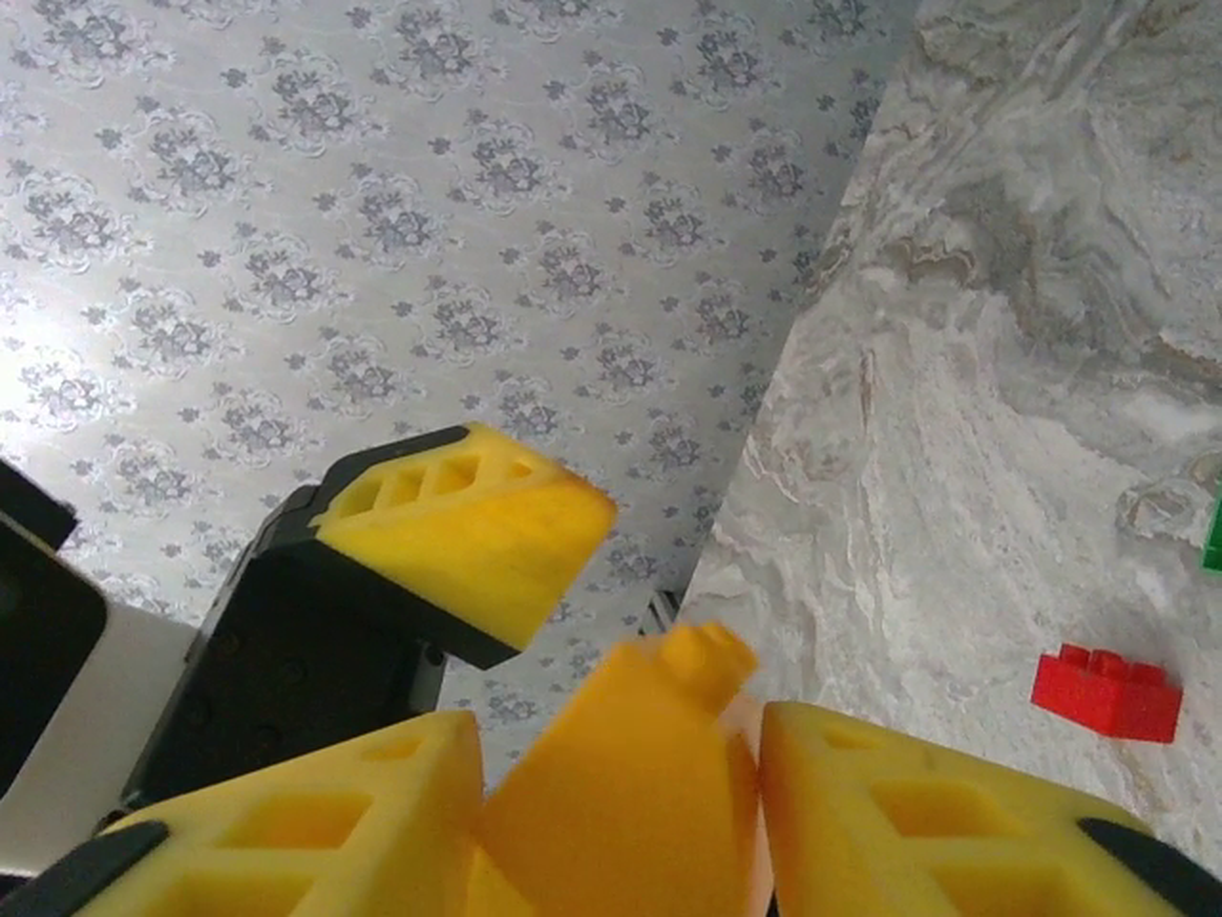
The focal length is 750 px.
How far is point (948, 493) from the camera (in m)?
0.38
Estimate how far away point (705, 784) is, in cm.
8.7
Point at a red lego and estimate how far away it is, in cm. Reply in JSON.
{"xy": [1117, 698], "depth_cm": 24.6}
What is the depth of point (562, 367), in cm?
58.6
